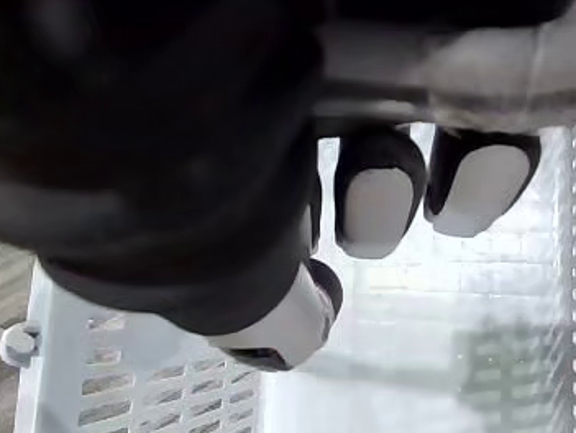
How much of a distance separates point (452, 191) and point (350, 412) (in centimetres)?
28.7

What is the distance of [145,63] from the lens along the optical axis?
0.162 feet

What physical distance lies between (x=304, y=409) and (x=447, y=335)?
11.4cm

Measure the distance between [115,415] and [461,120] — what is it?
24.2 centimetres

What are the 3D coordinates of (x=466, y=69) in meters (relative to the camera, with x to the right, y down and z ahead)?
(0.022, -0.018, 0.062)

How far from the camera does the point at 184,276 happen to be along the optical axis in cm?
7.0

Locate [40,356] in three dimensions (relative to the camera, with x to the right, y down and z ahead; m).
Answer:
(-0.110, 0.062, 0.215)

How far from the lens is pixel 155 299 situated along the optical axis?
0.074 m

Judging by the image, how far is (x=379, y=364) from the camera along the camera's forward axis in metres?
0.346

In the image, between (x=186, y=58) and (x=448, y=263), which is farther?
(x=448, y=263)

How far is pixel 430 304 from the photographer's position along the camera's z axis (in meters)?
0.346

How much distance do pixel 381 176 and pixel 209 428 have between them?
0.268 meters

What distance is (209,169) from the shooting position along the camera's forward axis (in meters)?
0.059

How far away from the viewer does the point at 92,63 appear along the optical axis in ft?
0.156

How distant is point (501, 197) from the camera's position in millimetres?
98

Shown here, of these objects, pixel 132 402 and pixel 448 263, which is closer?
pixel 132 402

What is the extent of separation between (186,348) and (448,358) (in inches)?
6.93

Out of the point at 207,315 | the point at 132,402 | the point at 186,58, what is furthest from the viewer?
the point at 132,402

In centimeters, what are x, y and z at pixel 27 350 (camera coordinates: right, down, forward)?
(-11.6, 5.9, 21.5)

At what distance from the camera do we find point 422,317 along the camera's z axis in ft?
1.132

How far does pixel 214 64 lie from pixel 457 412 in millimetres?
333

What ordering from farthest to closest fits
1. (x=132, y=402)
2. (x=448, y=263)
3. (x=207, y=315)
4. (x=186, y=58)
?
(x=448, y=263), (x=132, y=402), (x=207, y=315), (x=186, y=58)

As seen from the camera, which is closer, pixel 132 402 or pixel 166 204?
pixel 166 204
